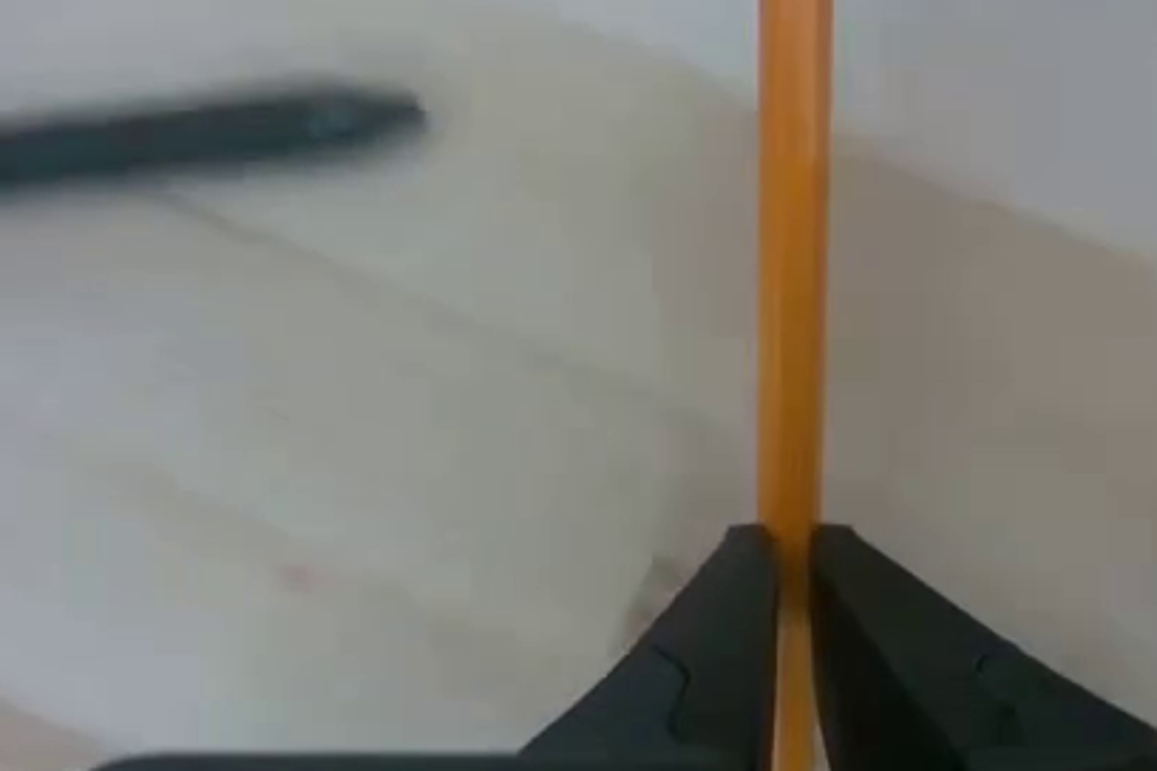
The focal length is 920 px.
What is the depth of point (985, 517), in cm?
12.6
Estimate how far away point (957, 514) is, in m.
0.13
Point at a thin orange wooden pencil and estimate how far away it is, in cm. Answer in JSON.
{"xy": [789, 335], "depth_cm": 9.8}
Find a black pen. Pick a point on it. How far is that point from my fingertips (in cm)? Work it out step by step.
Where the fingertips would meet: at (791, 555), depth ≈ 10.9 cm
Black pen: at (304, 123), depth ≈ 12.2 cm
Forward = object depth - fingertip depth = 12.2 - 10.9 = 1.3 cm
Right of the fingertips ≈ -6.4 cm
Down from the fingertips ≈ -5.5 cm
Straight-line distance = sqrt(forward^2 + right^2 + down^2) = sqrt(1.3^2 + (-6.4)^2 + (-5.5)^2) = 8.5 cm
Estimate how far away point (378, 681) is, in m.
0.14
